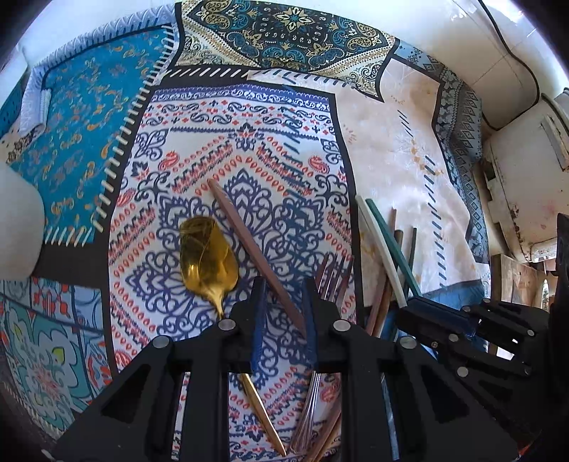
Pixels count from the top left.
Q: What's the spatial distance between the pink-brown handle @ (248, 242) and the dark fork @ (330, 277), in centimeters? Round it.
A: Just about 6 cm.
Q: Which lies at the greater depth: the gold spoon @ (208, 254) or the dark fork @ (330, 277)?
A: I'd go with the dark fork.
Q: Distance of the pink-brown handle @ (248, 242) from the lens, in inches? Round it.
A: About 5 in from the camera.
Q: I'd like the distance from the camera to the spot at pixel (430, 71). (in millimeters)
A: It's roughly 184 mm from the lens.
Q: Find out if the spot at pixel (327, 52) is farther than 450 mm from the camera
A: No.
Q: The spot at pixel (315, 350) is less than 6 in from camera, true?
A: Yes.
